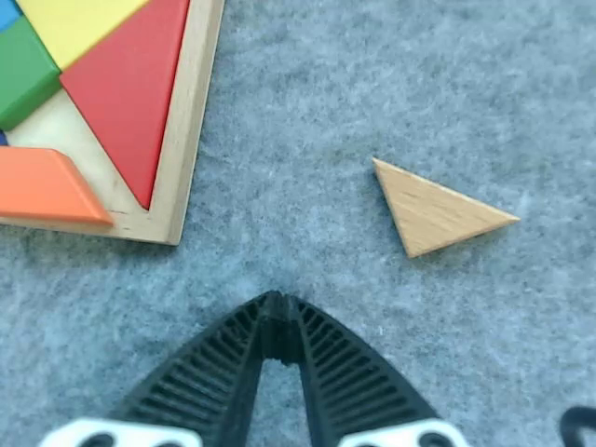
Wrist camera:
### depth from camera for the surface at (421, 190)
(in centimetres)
12.9

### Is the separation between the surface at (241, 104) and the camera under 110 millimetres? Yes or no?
No

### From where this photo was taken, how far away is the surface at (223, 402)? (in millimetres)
86

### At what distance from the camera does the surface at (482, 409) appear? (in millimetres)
125

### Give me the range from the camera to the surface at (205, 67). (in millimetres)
156

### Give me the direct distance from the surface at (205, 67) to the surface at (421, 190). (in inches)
3.6

